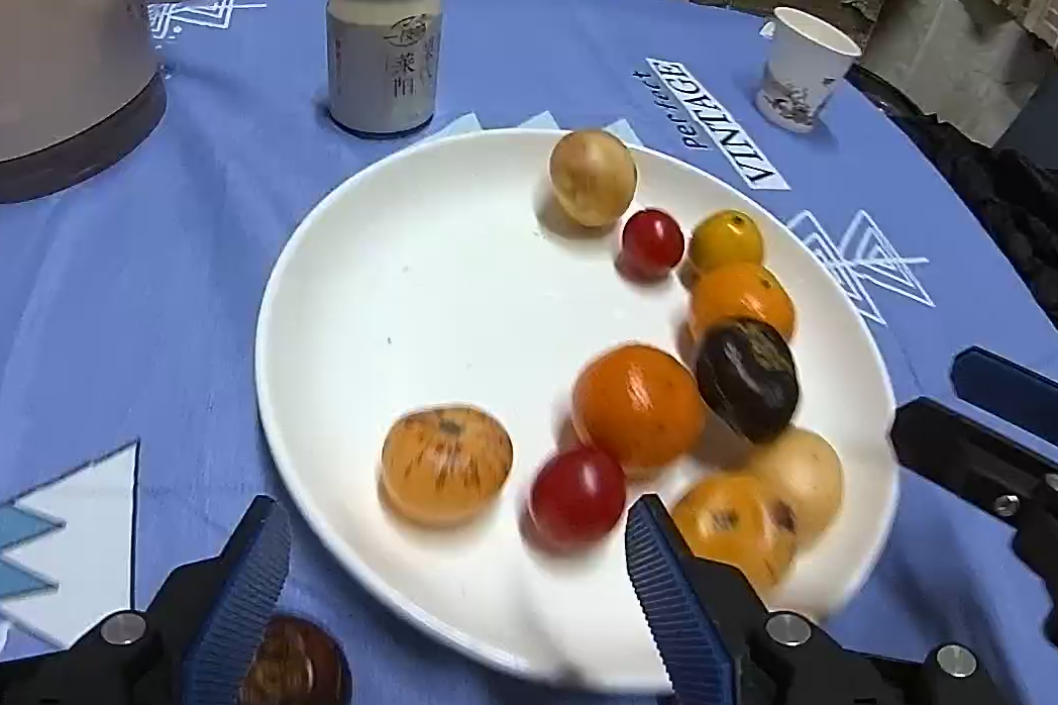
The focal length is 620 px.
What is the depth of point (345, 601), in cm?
18.7
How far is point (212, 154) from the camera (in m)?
0.325
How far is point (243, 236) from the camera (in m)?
0.283
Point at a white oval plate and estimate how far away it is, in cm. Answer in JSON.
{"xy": [425, 285], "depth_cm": 26.5}
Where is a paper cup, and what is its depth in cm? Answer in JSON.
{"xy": [807, 62], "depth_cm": 37.1}
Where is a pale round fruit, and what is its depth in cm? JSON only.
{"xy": [594, 167], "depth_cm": 26.8}
